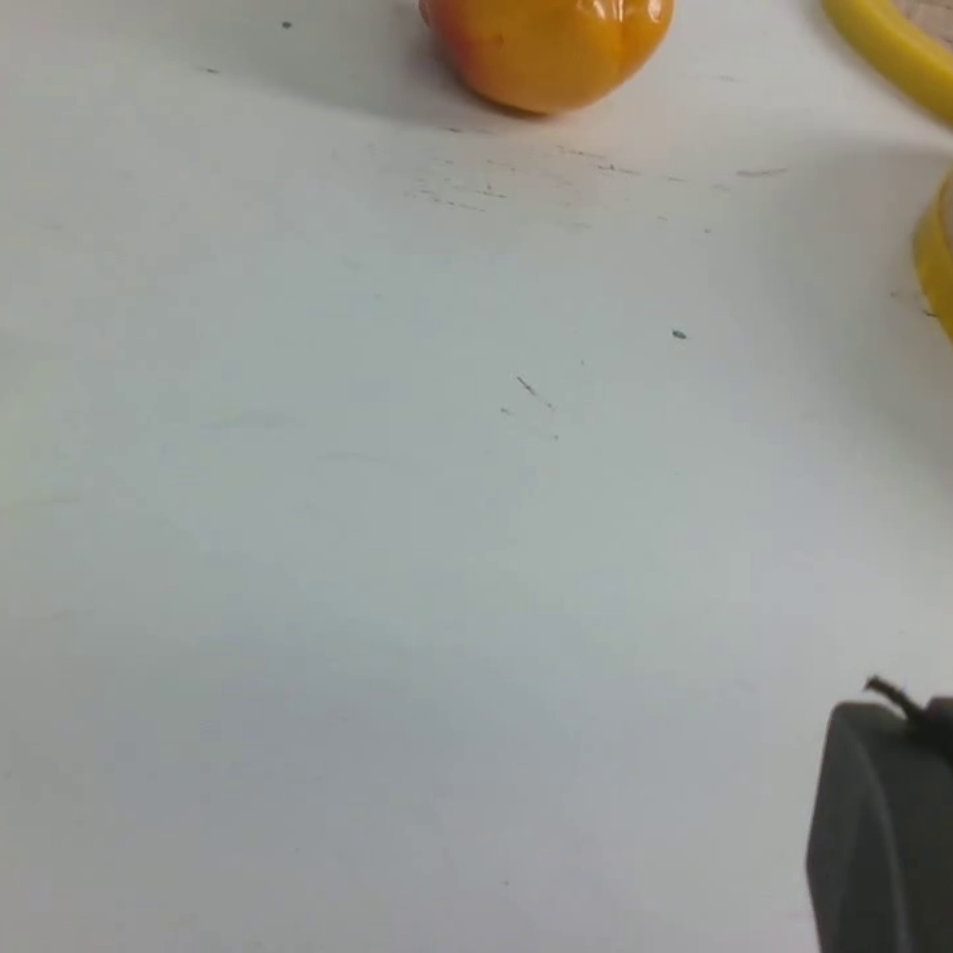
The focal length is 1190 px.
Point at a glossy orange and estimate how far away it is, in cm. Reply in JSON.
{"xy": [542, 54], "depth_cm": 37.7}
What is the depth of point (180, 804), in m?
0.209
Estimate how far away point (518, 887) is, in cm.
21.6
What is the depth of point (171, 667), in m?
0.227
